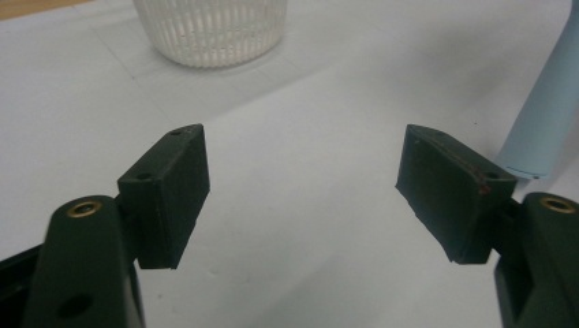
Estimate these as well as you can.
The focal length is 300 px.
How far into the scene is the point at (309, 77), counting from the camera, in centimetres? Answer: 25.8 centimetres.
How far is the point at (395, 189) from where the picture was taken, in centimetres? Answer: 19.3 centimetres.
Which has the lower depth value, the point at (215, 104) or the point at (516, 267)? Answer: The point at (516, 267).
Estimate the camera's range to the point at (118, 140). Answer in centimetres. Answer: 20.1 centimetres.
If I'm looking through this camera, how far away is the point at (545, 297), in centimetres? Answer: 5.3 centimetres.
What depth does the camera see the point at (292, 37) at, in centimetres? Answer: 29.4 centimetres.
